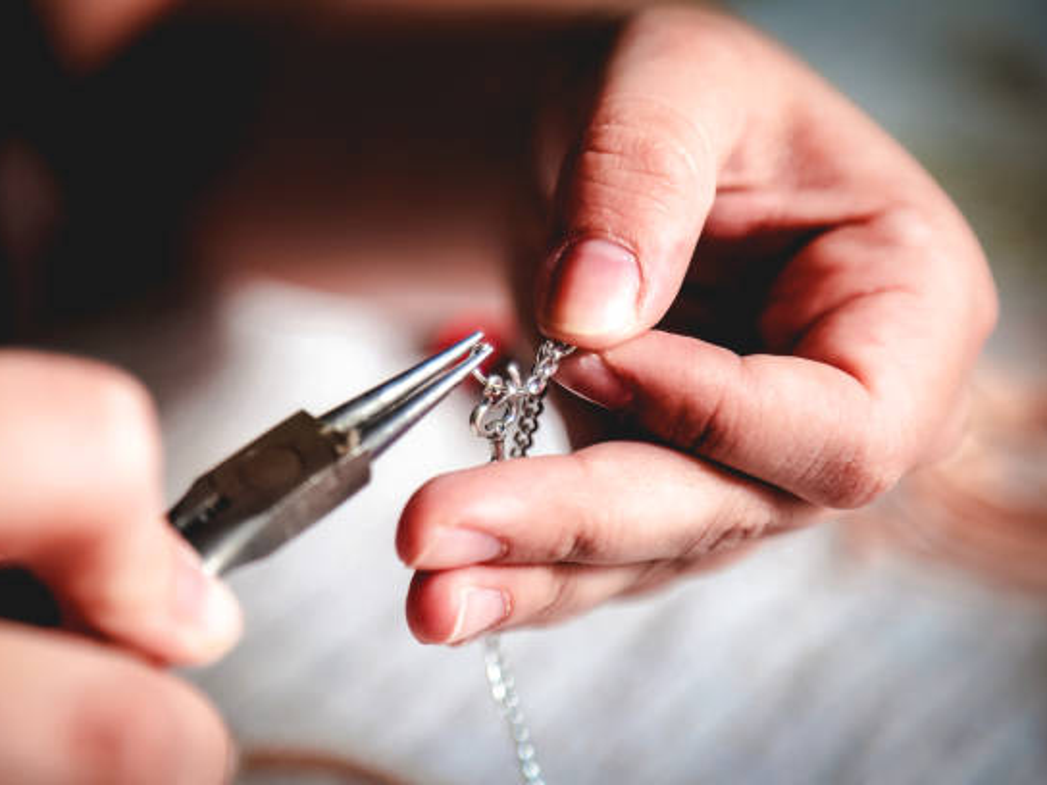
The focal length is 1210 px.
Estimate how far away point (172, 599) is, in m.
0.149
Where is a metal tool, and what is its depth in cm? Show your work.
Location: (310, 464)
Edges: (191, 541), (487, 345)
Apparent span = sqrt((487 - 191)**2 + (541 - 345)**2) = 355 px
Real span ~ 5.2 cm
Distance = focal length * real span / apparent span = 1210 * 5.2 / 355 = 17.7 cm
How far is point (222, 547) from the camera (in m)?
0.172
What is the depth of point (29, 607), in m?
0.158
